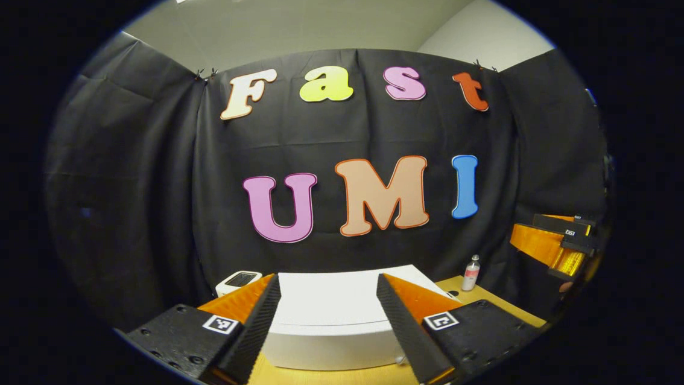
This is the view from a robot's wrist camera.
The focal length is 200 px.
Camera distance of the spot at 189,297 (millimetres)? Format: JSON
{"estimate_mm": 522}

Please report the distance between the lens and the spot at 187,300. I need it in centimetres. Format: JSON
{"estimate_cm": 50.7}

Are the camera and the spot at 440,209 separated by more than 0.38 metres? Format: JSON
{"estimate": true}

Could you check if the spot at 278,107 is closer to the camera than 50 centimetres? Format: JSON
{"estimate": false}

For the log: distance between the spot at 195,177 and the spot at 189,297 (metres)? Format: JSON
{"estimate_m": 0.634}

